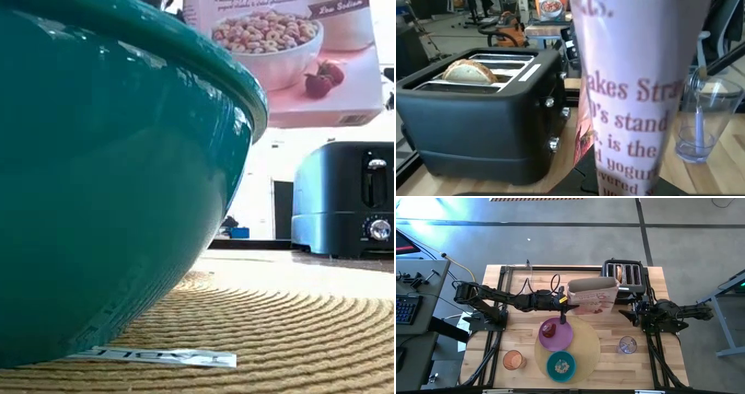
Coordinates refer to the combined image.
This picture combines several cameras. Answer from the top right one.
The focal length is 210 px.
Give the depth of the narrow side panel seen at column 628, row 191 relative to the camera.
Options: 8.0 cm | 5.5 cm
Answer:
5.5 cm
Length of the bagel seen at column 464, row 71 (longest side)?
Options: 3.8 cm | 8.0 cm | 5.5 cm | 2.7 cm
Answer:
8.0 cm
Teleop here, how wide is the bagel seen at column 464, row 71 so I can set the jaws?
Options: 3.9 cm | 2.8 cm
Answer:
3.9 cm
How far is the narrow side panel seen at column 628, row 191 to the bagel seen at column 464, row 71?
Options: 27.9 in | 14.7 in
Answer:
14.7 in
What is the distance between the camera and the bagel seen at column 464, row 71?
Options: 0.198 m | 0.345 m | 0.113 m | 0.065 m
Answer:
0.345 m
